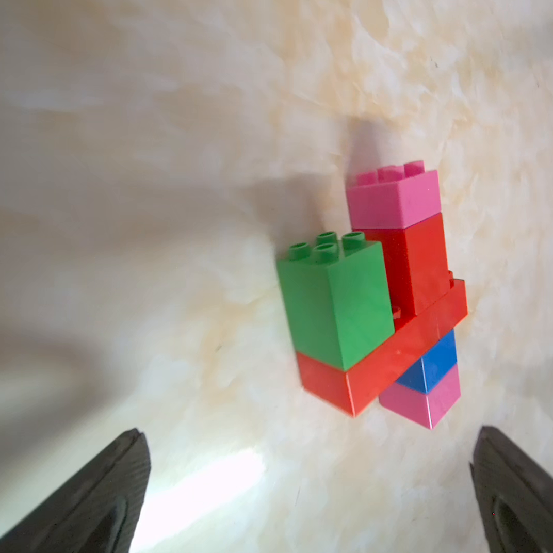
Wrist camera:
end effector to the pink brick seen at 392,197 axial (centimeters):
9.1
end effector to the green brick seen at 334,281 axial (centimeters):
5.1
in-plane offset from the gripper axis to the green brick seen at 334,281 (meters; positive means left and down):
(-0.011, -0.020)
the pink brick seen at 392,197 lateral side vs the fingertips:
right
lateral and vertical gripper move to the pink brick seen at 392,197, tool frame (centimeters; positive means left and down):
(-4.0, -3.8)
